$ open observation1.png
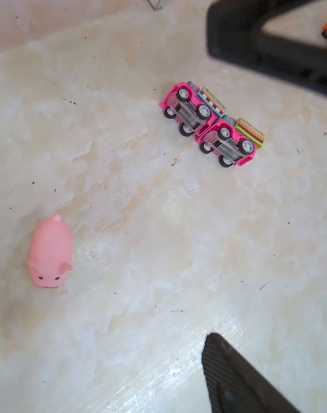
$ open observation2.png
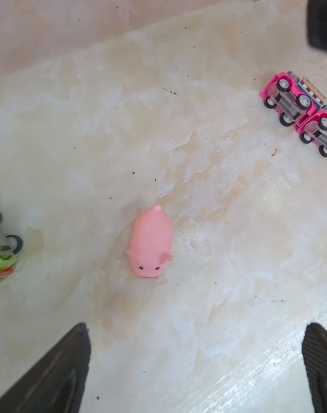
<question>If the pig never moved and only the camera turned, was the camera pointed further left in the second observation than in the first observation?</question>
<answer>yes</answer>
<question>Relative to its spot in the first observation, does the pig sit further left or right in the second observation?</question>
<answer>right</answer>
